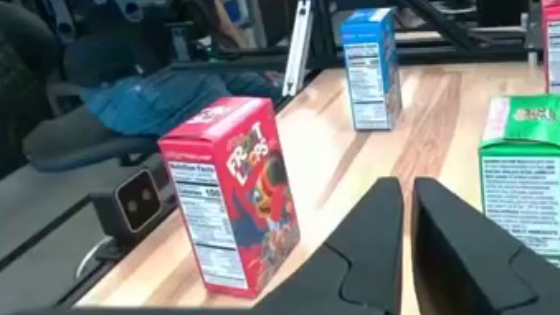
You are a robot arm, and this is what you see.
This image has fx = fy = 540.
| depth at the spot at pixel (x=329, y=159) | 542 mm. |
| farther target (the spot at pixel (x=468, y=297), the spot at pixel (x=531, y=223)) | The spot at pixel (x=531, y=223). |
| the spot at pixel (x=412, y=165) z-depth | 493 mm. |
